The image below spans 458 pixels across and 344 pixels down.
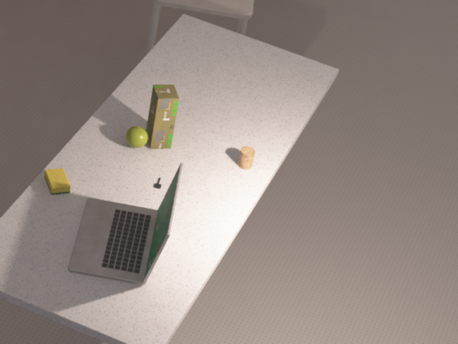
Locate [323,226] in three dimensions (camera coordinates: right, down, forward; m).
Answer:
(0.378, 0.217, 5.118)

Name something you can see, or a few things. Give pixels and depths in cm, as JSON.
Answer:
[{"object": "box", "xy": [162, 116], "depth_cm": 411.1}, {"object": "cylinder", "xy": [246, 158], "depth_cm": 415.7}]

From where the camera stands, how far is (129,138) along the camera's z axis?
4142mm

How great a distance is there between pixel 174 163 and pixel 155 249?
544 mm

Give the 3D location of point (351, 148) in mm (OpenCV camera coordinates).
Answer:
(533, -101, 5559)

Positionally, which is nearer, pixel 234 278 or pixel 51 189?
pixel 51 189

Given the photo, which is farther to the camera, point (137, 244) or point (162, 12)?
point (162, 12)

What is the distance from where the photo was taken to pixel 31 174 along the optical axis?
506.9cm

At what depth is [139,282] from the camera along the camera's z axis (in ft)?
12.065

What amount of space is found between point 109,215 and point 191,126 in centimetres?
57.6

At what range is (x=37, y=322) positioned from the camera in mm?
4452

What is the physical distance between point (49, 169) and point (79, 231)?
276 millimetres

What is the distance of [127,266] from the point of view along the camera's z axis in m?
3.717

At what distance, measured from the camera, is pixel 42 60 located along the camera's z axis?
569.4 centimetres

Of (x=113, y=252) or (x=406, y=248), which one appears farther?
(x=406, y=248)

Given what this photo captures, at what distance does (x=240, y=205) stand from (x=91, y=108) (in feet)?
5.290

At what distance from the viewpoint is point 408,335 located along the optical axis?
185.31 inches

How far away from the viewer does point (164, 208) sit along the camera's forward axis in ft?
12.491
